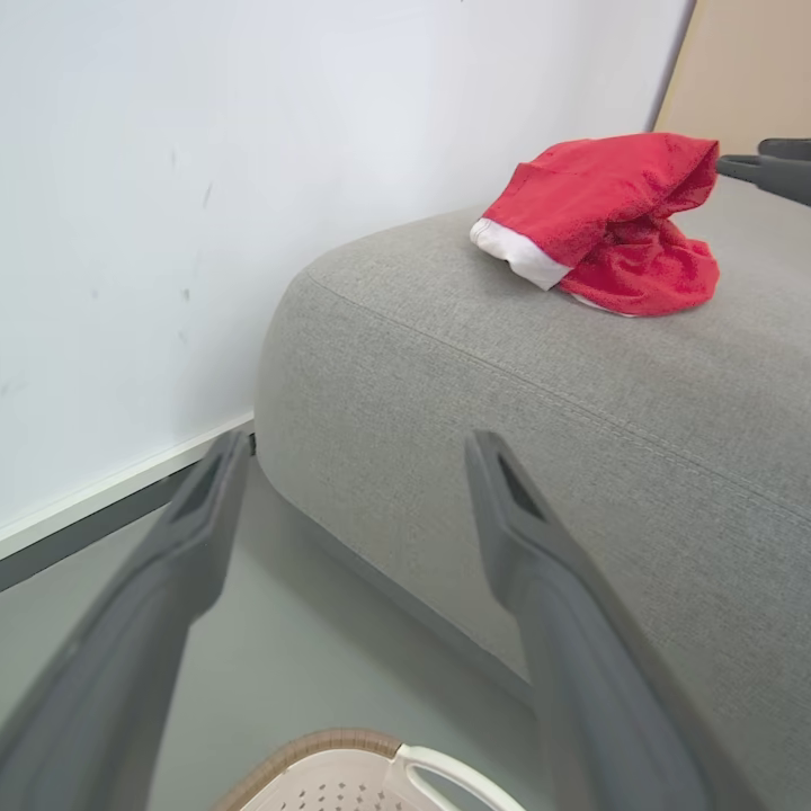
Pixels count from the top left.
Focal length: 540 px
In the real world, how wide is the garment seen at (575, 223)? 14.6 cm
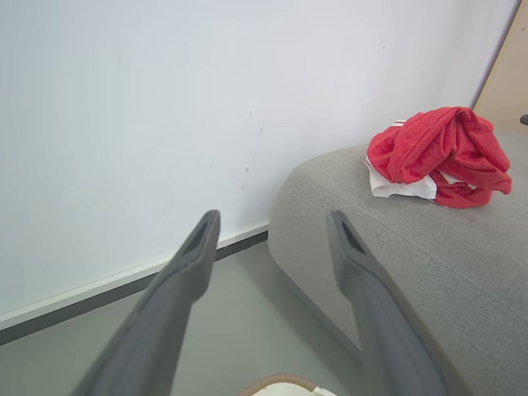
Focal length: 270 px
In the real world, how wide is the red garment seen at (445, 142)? 15.3 cm
